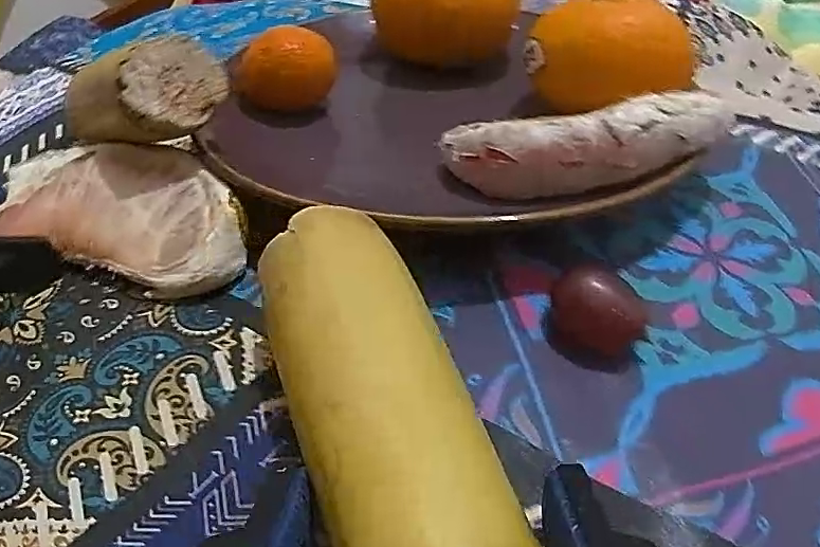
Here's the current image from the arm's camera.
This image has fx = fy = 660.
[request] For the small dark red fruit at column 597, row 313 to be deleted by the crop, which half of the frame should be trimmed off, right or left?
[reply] Right.
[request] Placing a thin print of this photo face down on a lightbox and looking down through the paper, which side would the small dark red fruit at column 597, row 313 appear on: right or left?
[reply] Left.
